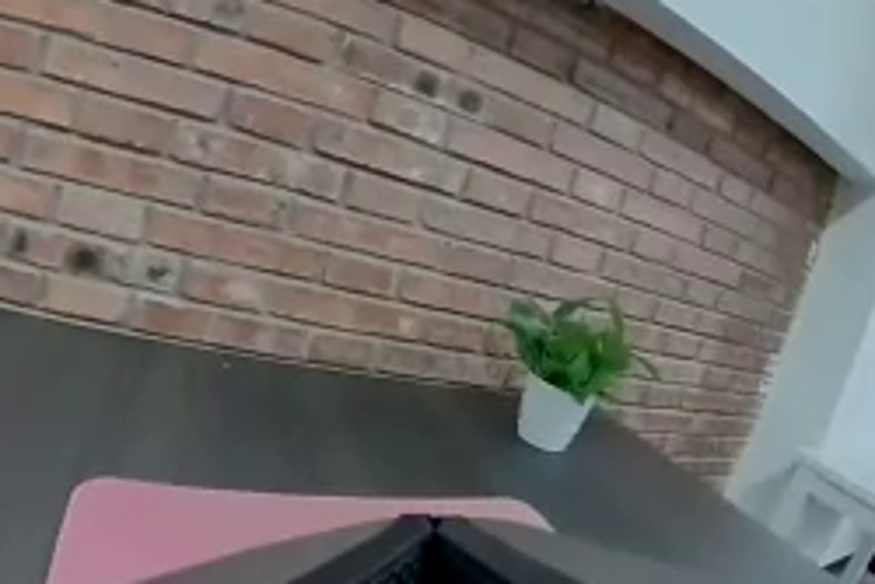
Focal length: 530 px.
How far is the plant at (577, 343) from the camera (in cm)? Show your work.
Physical size ≈ 14.7 cm
Endpoints: (560, 302), (600, 395)
Size in pixels = √((600 − 560)² + (395 − 302)²) = 101 px
Depth = focal length × physical size / size in pixels = 530 × 14.7 / 101 = 77.1 cm
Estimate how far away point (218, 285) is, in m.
0.70
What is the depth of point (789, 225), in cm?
114.2
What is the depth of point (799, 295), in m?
1.23
